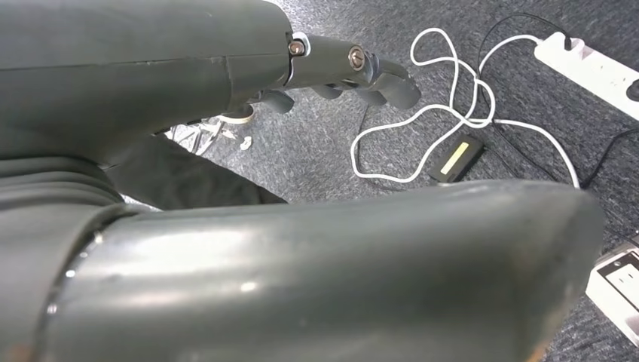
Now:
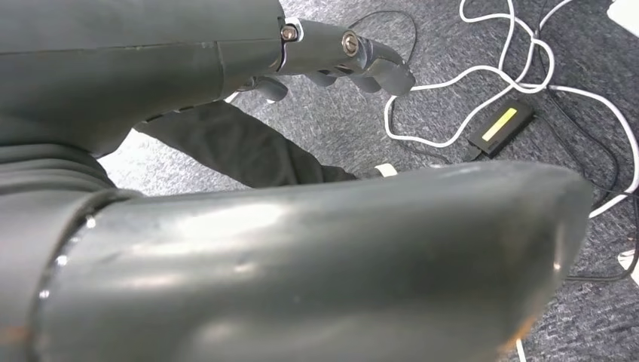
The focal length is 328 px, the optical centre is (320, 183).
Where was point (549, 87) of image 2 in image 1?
[494, 121]
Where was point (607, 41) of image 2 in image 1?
[538, 78]
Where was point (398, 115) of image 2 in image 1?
[364, 154]
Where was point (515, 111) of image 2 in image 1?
[467, 144]
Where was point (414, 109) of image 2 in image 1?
[378, 148]
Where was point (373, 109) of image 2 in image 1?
[340, 150]
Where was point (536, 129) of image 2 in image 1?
[488, 160]
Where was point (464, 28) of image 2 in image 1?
[416, 71]
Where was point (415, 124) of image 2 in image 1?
[380, 162]
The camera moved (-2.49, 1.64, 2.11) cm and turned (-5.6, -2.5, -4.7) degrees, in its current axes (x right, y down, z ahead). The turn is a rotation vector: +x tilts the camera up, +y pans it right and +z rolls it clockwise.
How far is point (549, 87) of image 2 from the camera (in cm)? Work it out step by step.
Same point in image 1: (494, 121)
Lens distortion: small
Corrected for the turn = (494, 121) rotated by (5.6, 2.5, 4.7) degrees = (523, 101)
Parallax in x = 523 - 549 = -26 px
Pixels from centre = 523 - 320 = 203 px
Depth = (focal length * move right - pixels from centre * move ahead) / parallax = (328 * (-2.49) - 203 * 2.11) / (-26) = (-816.72 - 428.33) / (-26) = -1245.05 / (-26) = 47.9 cm
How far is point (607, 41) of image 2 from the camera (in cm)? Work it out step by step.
Same point in image 1: (538, 78)
Lens distortion: small
Corrected for the turn = (538, 78) rotated by (5.6, 2.5, 4.7) degrees = (577, 58)
Parallax in x = 577 - 607 = -30 px
Pixels from centre = 577 - 320 = 257 px
Depth = (focal length * move right - pixels from centre * move ahead) / parallax = (328 * (-2.49) - 257 * 2.11) / (-30) = (-816.72 - 542.27) / (-30) = -1358.99 / (-30) = 45.3 cm
